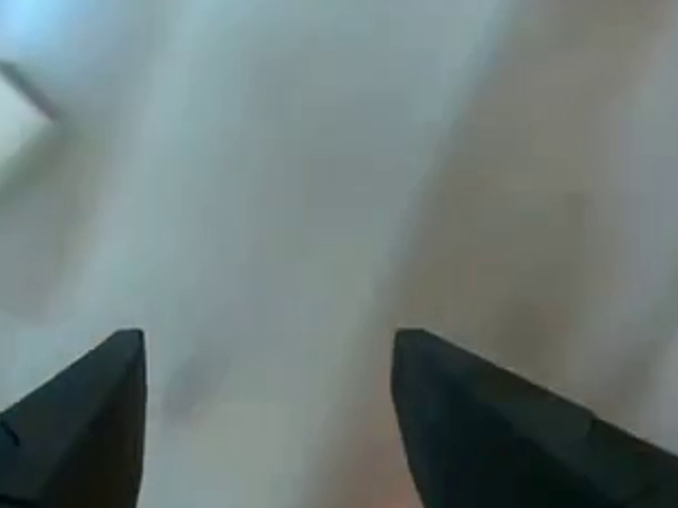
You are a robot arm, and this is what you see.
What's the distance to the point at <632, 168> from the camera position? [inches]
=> roughly 9.9 in
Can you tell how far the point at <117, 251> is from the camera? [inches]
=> roughly 8.6 in
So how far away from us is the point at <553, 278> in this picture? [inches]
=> roughly 10.1 in
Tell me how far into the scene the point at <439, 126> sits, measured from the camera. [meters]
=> roughly 0.231 m
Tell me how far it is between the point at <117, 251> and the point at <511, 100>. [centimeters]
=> roughly 13.2 cm
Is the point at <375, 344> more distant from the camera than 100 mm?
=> yes
